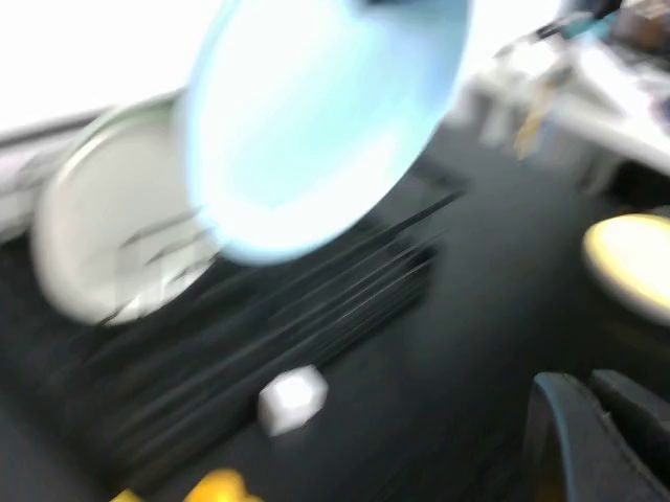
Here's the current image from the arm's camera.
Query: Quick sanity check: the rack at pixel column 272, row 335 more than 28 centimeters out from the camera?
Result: yes
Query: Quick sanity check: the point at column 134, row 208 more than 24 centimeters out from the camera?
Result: yes
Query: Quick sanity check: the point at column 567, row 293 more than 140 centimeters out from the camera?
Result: no
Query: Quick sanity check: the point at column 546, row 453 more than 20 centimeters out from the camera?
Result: no
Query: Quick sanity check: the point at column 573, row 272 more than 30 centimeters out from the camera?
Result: yes
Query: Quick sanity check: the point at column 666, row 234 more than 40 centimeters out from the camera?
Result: yes
